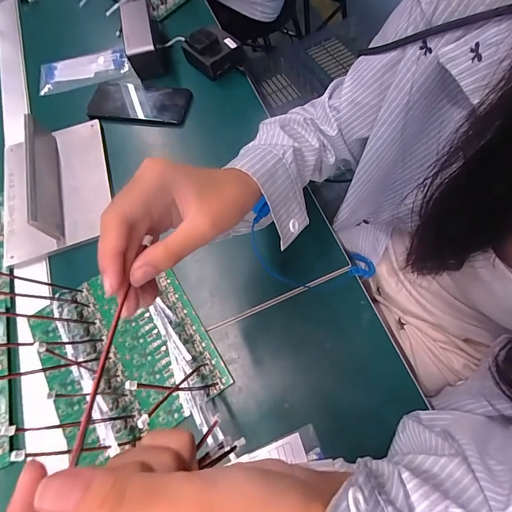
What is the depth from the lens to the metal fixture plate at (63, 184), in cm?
46.1
